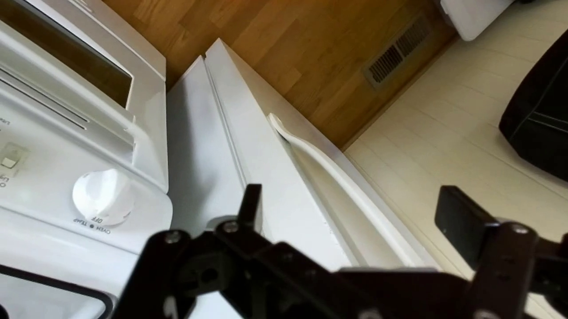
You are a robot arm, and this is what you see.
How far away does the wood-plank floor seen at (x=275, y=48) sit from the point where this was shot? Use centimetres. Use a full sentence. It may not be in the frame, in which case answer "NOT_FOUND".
The camera is separated from the wood-plank floor seen at (x=275, y=48) by 112.7 cm.
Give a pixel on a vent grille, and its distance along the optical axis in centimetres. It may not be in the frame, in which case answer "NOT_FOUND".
(x=396, y=53), 127.5 cm
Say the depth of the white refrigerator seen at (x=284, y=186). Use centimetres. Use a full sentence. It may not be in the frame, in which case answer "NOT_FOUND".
Seen from the camera, the white refrigerator seen at (x=284, y=186) lies at a depth of 41.4 cm.
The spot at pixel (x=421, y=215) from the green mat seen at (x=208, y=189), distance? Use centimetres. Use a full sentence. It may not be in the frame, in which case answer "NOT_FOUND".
NOT_FOUND
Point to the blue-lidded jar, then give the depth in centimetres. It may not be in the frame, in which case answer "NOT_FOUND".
NOT_FOUND
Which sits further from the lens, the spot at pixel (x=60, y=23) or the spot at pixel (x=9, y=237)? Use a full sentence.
Of the spot at pixel (x=9, y=237) and the spot at pixel (x=60, y=23), the one farther from the camera is the spot at pixel (x=60, y=23).
